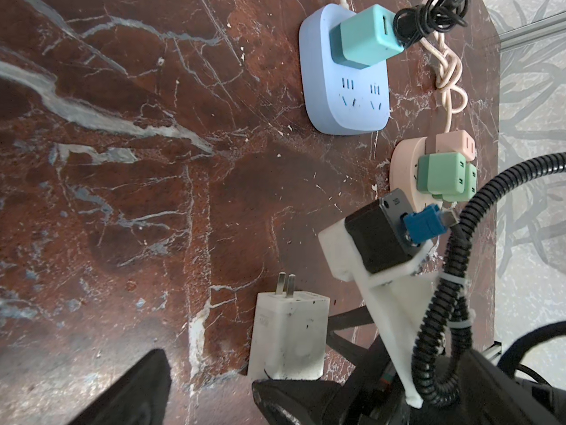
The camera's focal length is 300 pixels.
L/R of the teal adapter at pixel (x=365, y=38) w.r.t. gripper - right
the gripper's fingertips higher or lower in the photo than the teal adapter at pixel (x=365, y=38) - lower
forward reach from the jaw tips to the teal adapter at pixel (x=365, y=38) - 0.180 metres
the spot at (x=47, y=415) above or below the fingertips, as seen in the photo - below
